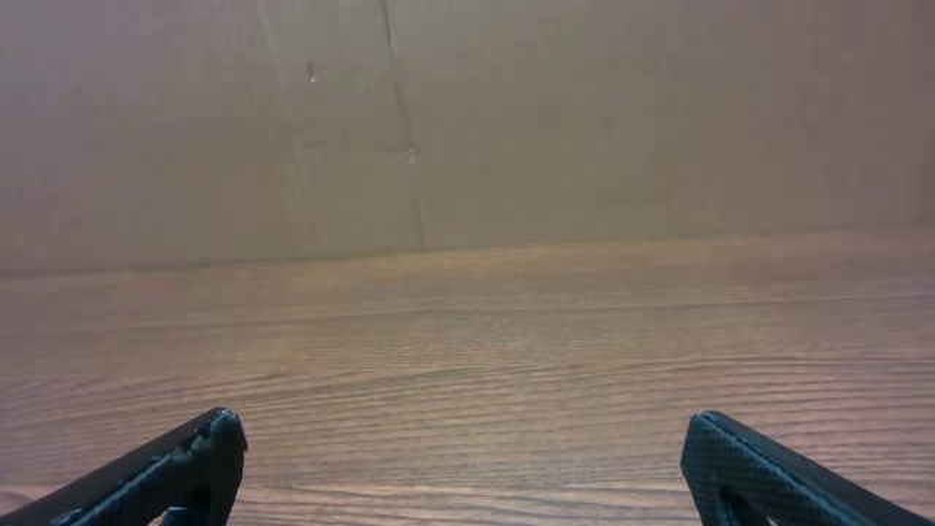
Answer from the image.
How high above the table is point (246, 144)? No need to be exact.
166 mm
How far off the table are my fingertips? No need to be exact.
187 mm
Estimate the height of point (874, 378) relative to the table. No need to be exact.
0 mm
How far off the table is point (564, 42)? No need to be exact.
243 mm
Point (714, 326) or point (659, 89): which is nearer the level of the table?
point (714, 326)
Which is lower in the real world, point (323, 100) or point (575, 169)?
point (575, 169)
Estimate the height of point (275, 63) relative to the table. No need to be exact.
255 mm
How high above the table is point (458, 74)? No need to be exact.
220 mm
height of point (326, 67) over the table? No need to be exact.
245 mm
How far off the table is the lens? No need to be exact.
258 mm
